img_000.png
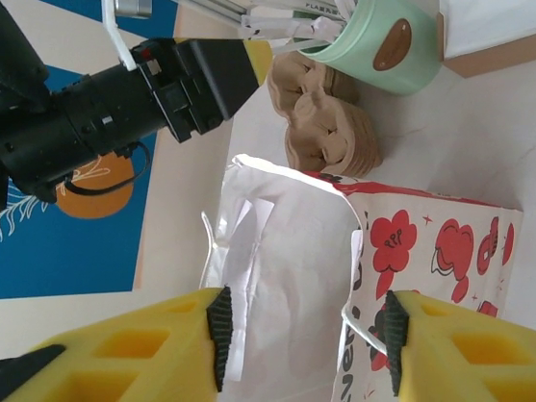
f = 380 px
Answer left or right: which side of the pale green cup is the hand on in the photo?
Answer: Left
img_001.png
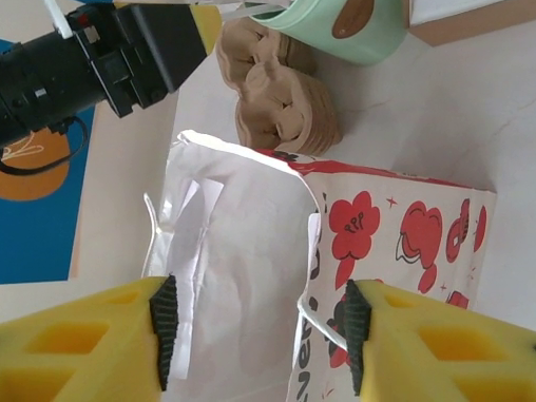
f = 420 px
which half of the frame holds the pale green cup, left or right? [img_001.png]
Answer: Right
